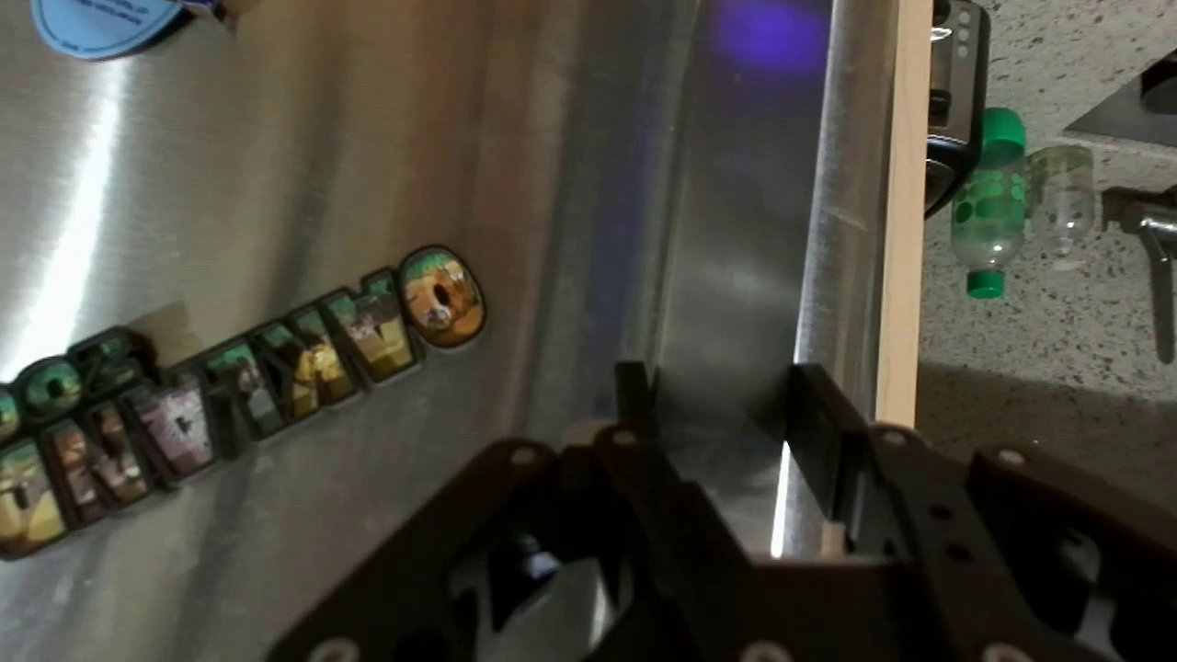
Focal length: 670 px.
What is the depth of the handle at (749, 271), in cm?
17.6
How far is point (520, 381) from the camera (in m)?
0.211
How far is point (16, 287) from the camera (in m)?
0.206
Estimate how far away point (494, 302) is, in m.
0.216
